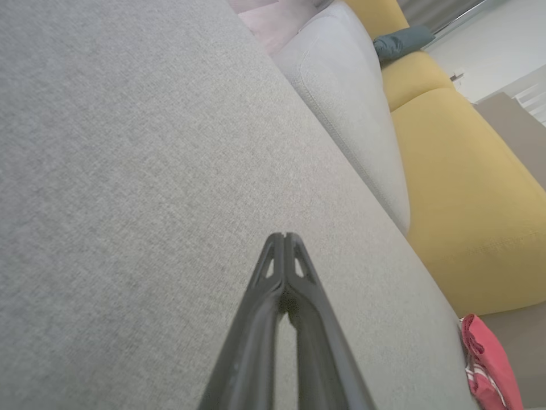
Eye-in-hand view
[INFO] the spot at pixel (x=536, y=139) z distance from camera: 1146 millimetres.
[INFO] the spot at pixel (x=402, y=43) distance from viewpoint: 2112 millimetres.
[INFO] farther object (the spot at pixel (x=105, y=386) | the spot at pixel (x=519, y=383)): The spot at pixel (x=519, y=383).
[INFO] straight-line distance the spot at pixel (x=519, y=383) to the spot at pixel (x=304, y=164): 876 millimetres.
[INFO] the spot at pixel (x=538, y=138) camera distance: 1142 millimetres.
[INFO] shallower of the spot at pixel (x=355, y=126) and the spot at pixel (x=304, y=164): The spot at pixel (x=304, y=164).
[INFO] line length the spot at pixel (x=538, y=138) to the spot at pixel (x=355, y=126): 1085 millimetres.
